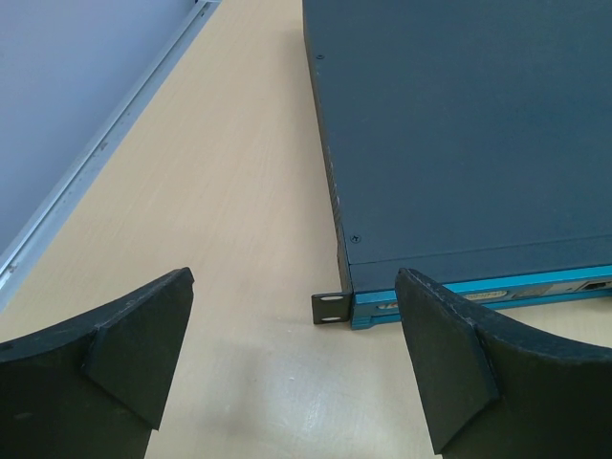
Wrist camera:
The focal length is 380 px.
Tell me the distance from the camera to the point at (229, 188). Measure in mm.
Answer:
261 millimeters.
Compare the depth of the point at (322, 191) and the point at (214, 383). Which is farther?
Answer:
The point at (322, 191).
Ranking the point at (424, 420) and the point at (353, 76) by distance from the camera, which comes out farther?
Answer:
The point at (353, 76).
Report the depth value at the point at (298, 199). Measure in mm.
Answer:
252 millimeters.
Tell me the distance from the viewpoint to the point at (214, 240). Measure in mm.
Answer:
240 millimeters.
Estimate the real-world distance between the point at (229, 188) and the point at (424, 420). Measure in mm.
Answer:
184 millimeters.
